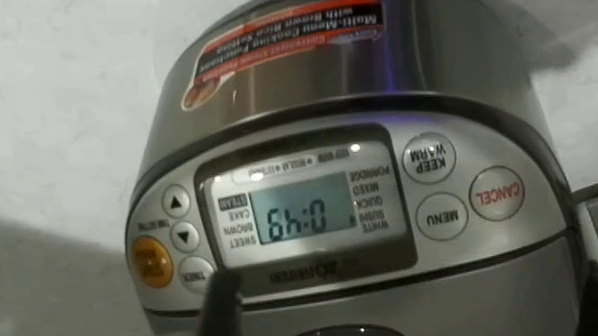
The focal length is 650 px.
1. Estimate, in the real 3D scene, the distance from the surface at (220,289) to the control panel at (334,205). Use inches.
5.0 inches
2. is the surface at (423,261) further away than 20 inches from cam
No
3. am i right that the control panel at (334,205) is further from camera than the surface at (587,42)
No
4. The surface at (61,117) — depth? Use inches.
17.7 inches
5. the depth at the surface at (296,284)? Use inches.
10.7 inches
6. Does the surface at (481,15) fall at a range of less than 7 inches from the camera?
No
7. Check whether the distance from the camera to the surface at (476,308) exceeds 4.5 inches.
Yes
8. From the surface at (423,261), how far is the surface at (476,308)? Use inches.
1.3 inches
